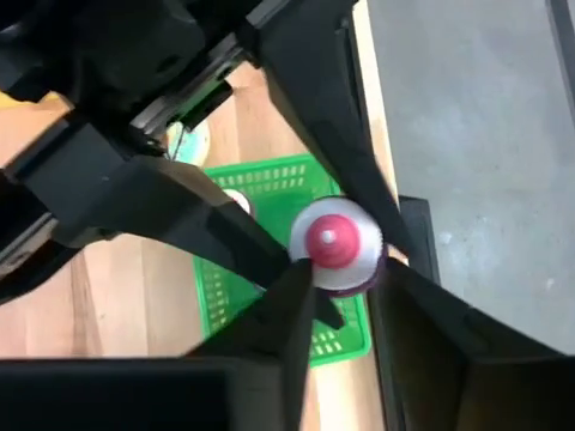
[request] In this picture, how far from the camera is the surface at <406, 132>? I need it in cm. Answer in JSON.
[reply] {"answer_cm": 123.0}
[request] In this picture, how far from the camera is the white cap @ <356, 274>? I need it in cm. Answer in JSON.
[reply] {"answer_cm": 10.3}
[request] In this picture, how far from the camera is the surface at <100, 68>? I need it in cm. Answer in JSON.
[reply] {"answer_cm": 8.7}
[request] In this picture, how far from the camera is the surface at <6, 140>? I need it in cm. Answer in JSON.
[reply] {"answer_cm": 33.4}
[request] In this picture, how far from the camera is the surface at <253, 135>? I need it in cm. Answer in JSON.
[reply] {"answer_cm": 34.8}
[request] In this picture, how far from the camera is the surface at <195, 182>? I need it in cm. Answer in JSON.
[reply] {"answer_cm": 10.8}
